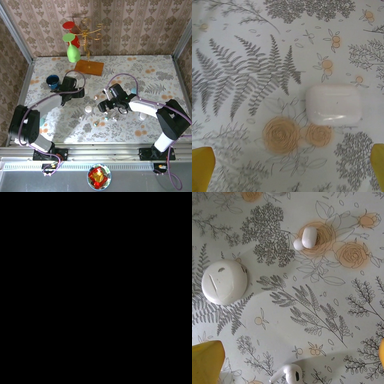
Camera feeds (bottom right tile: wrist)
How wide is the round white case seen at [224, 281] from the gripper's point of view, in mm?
47 mm.
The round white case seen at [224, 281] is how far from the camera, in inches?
6.1 in.
